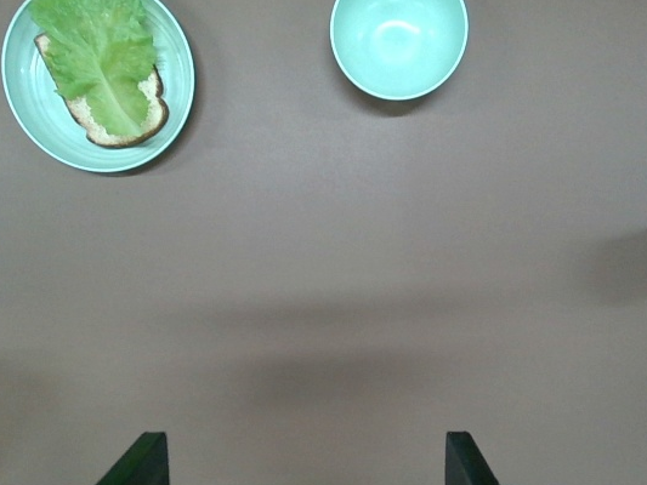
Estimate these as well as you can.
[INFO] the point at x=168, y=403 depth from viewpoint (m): 0.564
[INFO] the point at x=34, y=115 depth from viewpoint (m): 0.522
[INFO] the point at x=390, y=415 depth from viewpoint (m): 0.559
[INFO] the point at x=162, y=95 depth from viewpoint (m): 0.523
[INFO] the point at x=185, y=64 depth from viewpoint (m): 0.515
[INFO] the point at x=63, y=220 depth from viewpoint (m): 0.546
